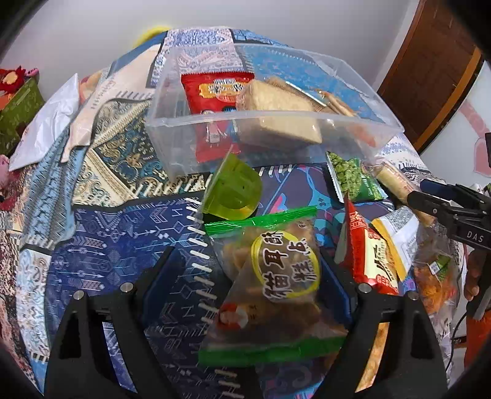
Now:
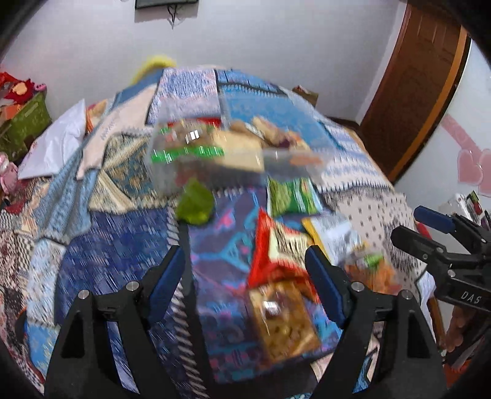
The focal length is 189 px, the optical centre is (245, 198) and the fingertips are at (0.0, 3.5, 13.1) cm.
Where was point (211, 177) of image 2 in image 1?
[248, 150]
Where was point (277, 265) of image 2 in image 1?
[376, 287]
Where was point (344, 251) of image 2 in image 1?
[416, 252]
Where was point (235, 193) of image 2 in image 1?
[283, 173]
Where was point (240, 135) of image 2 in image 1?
[284, 92]
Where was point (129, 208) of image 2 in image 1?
[126, 198]
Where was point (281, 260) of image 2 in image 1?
[381, 282]
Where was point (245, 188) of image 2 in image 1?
[294, 167]
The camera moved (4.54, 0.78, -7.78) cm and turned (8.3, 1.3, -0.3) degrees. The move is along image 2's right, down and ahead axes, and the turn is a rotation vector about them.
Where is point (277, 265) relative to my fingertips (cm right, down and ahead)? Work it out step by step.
Same point in image 1: (376, 287)
Lens distortion: too large to triangulate
Depth by eye: about 15.0 cm
Right of the camera: about 2.6 cm
Down from the camera: about 5.6 cm
Offset = (right, down, depth) - fingertips = (2.6, 5.6, 15.0) - (0.0, 3.5, 13.1) = (2.6, 2.1, 1.9) cm
Between the fingers? no
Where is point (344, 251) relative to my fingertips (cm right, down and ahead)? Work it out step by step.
Same point in image 1: (416, 252)
Lens distortion: too large to triangulate
Depth by eye: about 19.6 cm
Right of the camera: about 11.7 cm
Down from the camera: about 6.3 cm
Offset = (right, down, depth) - fingertips = (11.7, 6.3, 19.6) - (0.0, 3.5, 13.1) = (11.7, 2.8, 6.5) cm
Between the fingers? no
